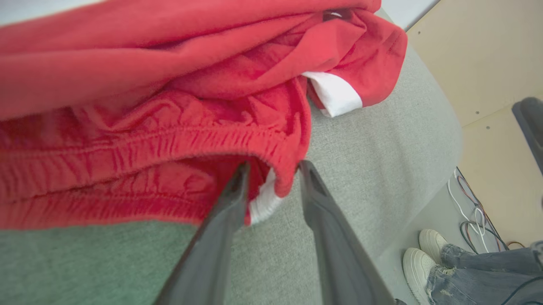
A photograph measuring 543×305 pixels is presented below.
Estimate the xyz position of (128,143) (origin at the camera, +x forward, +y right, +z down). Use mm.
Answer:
(89, -63, -8)

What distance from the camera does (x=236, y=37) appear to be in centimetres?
10.4

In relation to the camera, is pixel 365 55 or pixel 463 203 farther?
pixel 463 203

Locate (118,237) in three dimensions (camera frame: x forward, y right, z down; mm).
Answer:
(88, -67, 33)

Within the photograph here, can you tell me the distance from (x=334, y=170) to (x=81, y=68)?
162 mm

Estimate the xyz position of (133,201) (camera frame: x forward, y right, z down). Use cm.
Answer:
(9.3, -6.3, 1.8)

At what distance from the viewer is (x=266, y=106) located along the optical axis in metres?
0.115

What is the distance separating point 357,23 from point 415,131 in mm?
183

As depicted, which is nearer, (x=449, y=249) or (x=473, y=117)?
(x=449, y=249)

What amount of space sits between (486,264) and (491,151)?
69.3 cm

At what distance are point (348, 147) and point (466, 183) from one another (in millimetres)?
1310

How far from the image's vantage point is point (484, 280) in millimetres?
530

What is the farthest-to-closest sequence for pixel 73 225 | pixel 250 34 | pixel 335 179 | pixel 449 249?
pixel 449 249 → pixel 335 179 → pixel 250 34 → pixel 73 225

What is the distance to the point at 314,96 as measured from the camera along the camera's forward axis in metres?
0.168

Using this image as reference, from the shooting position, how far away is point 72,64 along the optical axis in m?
0.064

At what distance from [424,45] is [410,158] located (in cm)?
119.0

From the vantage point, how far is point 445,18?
947 millimetres

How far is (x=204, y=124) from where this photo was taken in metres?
0.099

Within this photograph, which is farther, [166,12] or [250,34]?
[250,34]

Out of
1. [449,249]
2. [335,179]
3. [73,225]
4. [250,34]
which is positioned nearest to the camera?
[73,225]

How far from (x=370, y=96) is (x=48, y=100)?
0.203 metres

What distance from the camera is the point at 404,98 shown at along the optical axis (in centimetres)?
28.5

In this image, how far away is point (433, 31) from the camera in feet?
3.302
